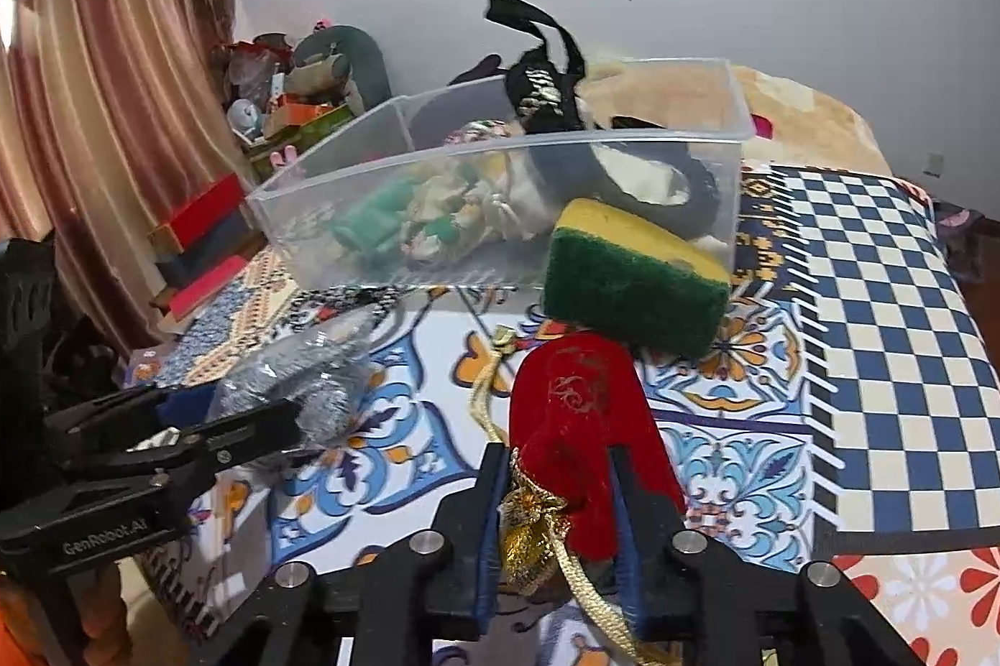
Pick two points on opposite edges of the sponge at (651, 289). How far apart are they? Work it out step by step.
Actual size ≈ 6.3 cm
Endpoints: (549, 250), (722, 316)
Size in the image = √((722 − 549)² + (316 − 250)²) = 185 px
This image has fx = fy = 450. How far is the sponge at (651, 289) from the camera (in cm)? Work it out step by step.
Distance = focal length × actual size / size in the image = 450 × 6.3 / 185 = 15.3 cm
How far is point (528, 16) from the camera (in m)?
0.160
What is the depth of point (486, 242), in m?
0.191
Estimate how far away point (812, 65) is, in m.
1.088
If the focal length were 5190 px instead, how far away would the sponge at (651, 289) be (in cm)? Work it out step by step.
Distance = focal length × actual size / size in the image = 5190 × 6.3 / 185 = 176.7 cm
